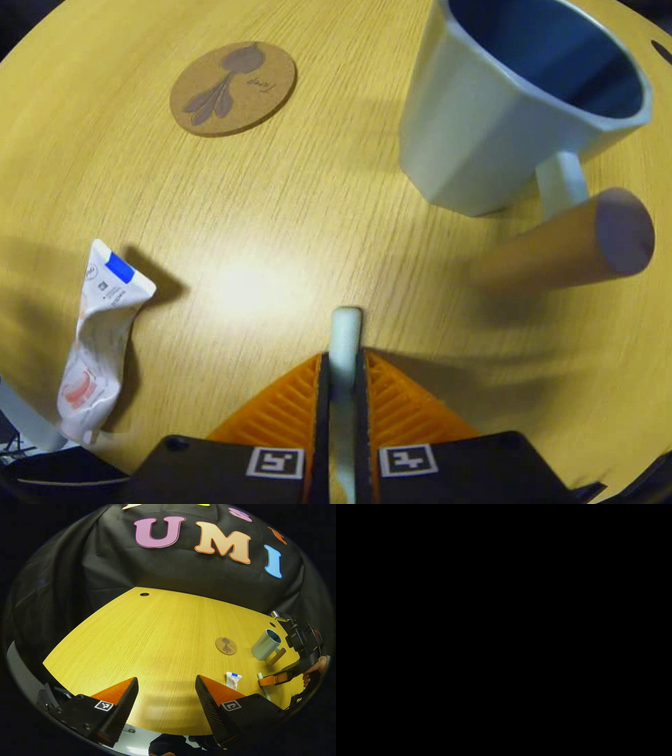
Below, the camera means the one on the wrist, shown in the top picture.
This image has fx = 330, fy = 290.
The coaster near (233, 88) from the round wooden handle near (574, 245), distance, in centimetres?
Answer: Best guess: 19.2 cm.
The desktop near (260, 215) from the toothbrush near (344, 346), distance, in centimetres?
Answer: Best guess: 8.0 cm.
The cup near (503, 113) from the toothpaste near (98, 336), distance, in centimetres?
Answer: Best guess: 18.9 cm.
Point (271, 21) from point (544, 129), distance, in centimetres?
Answer: Best guess: 21.5 cm.
Point (202, 95) from point (466, 234), distance, in centimetres?
Answer: Best guess: 17.7 cm.
Point (585, 167) from point (326, 388), distance, in centimetres?
Answer: Best guess: 19.5 cm.
Estimate depth: the coaster near (233, 88). Give it in centimetres.
Answer: I'd estimate 16.6 cm.
Please tell me whether the toothbrush near (344, 346) or the round wooden handle near (574, 245) is farther from the camera.
Answer: I think the toothbrush.
